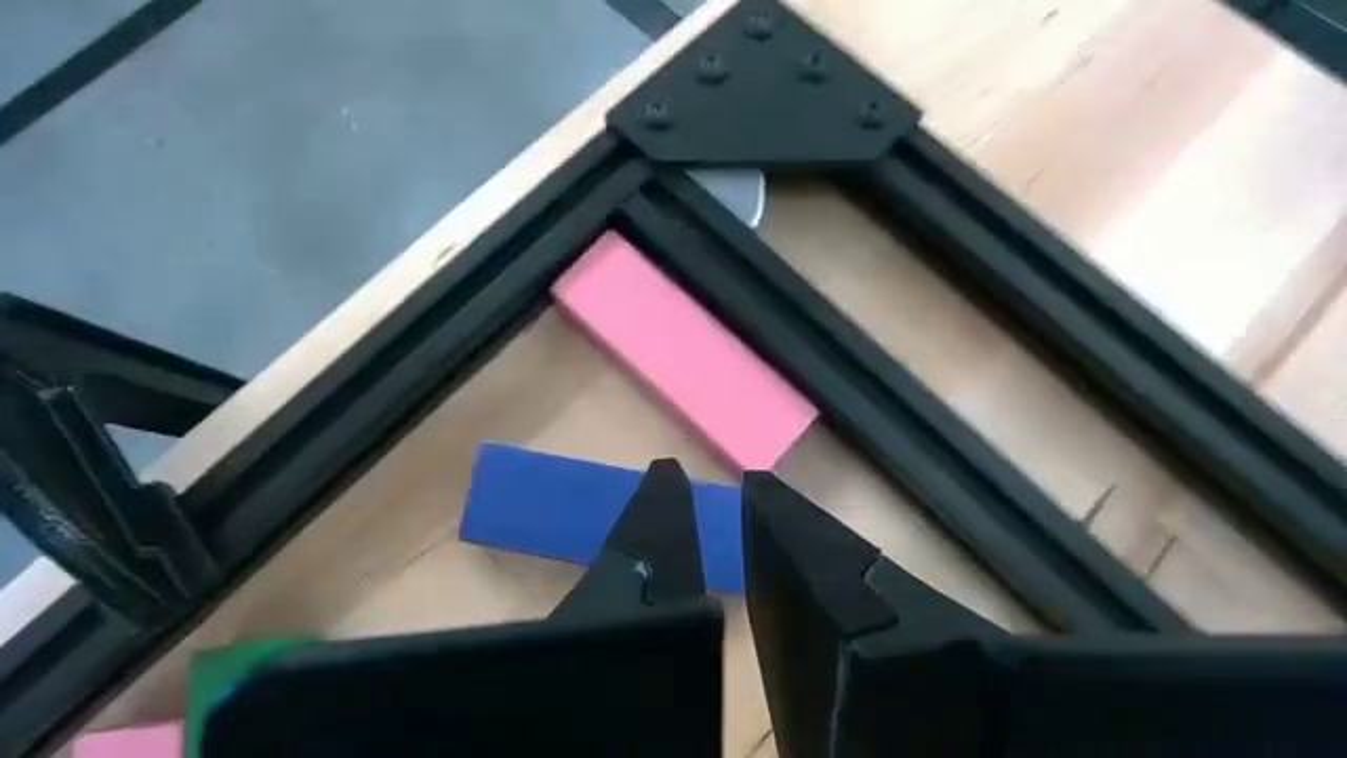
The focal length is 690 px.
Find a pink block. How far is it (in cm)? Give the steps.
Location: (712, 380)
Opposite edges: (581, 260), (786, 447)
Apparent size = √((786 - 581)² + (447 - 260)²) = 277 px
True size ≈ 7.3 cm
Distance = focal length · true size / apparent size = 690 · 7.3 / 277 = 18.2 cm
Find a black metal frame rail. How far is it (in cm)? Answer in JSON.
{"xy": [760, 97], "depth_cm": 18.6}
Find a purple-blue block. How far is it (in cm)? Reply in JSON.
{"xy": [544, 497], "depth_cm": 16.2}
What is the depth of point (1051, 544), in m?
0.16
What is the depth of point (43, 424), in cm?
14.7
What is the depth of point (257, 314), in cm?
110.1
